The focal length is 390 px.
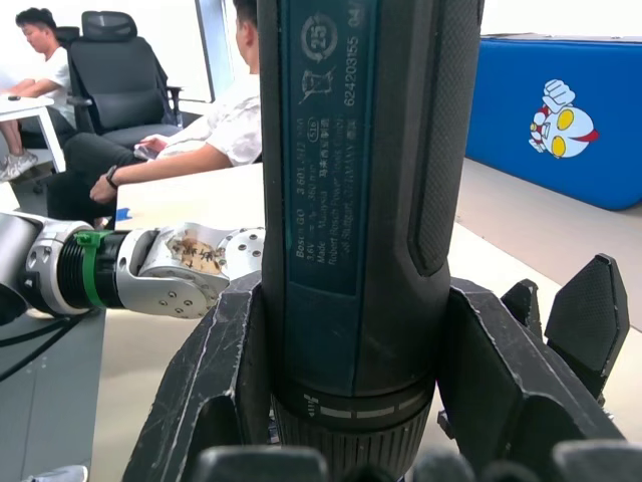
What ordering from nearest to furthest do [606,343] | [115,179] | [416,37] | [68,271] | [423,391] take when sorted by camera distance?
[416,37]
[423,391]
[606,343]
[68,271]
[115,179]

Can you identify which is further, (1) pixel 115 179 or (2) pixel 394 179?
(1) pixel 115 179

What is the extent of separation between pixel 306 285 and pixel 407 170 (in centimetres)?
2.6

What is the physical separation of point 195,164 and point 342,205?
0.95 meters

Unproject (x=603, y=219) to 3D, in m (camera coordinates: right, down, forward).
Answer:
(0.346, -0.024, 0.478)

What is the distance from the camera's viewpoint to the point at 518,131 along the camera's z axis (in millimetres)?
583

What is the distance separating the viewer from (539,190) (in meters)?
0.56

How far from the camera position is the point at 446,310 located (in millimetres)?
79

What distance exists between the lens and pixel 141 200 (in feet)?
1.96

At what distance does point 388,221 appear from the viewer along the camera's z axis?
2.39 inches

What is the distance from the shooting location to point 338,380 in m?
0.07

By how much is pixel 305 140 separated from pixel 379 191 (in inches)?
0.55

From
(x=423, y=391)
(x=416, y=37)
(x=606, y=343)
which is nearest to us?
(x=416, y=37)

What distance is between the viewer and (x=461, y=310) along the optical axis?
0.07m

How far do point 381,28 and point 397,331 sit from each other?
0.05 meters

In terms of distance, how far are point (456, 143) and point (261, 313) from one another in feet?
0.15

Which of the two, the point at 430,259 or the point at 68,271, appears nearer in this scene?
the point at 430,259

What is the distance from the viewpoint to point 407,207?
0.06m

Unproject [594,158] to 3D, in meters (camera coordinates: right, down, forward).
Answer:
(0.347, -0.103, 0.494)

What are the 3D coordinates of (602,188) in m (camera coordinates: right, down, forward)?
(0.358, -0.064, 0.495)

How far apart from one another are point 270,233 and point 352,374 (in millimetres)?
29

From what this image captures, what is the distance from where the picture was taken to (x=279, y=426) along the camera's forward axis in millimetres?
89

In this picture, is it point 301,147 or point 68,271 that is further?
point 68,271
